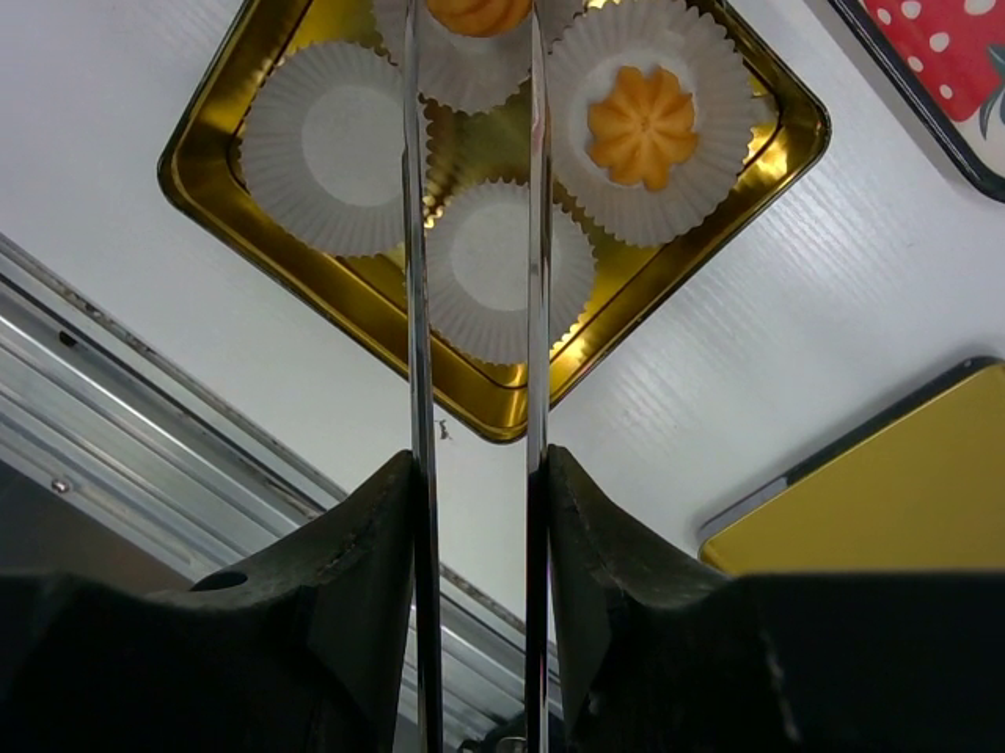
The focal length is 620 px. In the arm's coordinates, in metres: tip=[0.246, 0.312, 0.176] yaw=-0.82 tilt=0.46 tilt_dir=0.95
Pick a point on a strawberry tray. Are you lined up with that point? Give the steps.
Strawberry tray: pixel (939, 47)
Going straight down, the gripper lands at: (523, 298)
Error right in the image ≈ 0.152 m
Error up in the image ≈ 0.097 m
Image right, in the arm's axes = (cos(yaw), sin(yaw)) = (cos(-0.82), sin(-0.82)) = (0.682, -0.731)
Image up, in the arm's axes = (-sin(yaw), cos(yaw)) = (0.731, 0.682)
Move = error right * image right + error up * image up = 0.152 * (0.682, -0.731) + 0.097 * (0.731, 0.682) = (0.175, -0.045) m
Goal = tip + move = (0.246, 0.312) + (0.175, -0.045) = (0.421, 0.267) m
Length of the move = sqrt(0.175^2 + (-0.045)^2) = 0.181 m
Lined up (within 0.02 m)? 0.181 >= 0.02, so no
